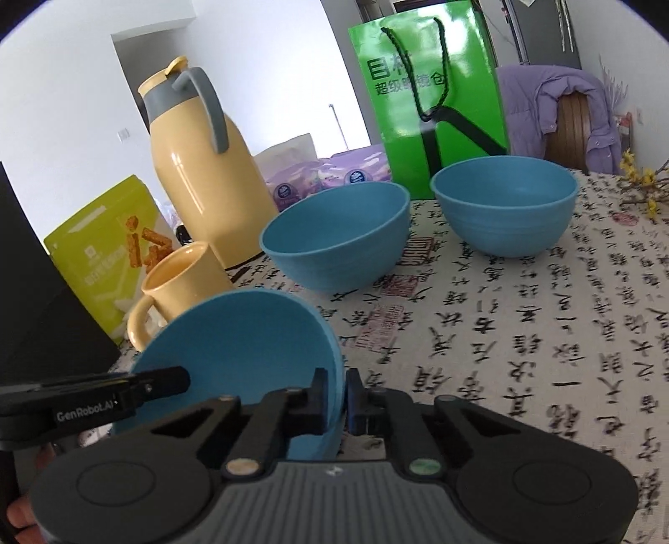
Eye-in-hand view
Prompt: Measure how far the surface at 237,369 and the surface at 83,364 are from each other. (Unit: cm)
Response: Approximately 29.1 cm.

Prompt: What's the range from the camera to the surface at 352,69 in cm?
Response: Approximately 210.0 cm.

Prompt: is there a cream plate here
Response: No.

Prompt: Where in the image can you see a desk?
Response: 523,318

